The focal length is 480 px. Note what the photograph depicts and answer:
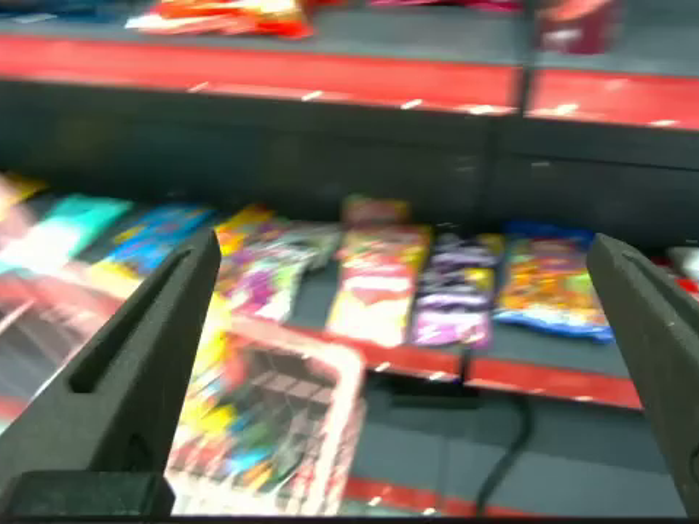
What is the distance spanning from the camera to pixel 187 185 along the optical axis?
3.084 feet

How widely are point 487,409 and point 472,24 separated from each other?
0.804 meters

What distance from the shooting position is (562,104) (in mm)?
393

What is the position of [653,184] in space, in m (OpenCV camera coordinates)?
(0.497, -0.127, 0.745)

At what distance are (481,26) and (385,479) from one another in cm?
82.7

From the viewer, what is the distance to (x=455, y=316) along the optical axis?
27.43 inches

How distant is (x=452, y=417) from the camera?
1014mm

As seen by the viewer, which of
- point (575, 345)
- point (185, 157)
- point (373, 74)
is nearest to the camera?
point (373, 74)

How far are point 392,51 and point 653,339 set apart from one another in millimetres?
379

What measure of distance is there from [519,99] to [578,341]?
0.414 metres

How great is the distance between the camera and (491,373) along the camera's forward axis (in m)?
0.664

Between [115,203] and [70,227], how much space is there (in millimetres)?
104

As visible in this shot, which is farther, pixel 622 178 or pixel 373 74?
pixel 622 178

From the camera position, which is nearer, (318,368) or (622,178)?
(318,368)

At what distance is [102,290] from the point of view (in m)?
0.503

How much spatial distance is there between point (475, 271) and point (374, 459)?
0.469m

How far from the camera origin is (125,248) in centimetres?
84.0

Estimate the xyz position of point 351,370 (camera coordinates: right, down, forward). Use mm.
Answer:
(3, 96, 414)

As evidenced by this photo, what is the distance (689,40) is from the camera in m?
0.417

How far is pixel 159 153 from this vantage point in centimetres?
89.9

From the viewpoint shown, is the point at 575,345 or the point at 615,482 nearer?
the point at 575,345

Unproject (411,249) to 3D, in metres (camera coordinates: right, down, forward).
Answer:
(0.108, -0.020, 0.806)

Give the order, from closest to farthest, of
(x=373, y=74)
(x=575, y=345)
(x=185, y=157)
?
(x=373, y=74) → (x=575, y=345) → (x=185, y=157)
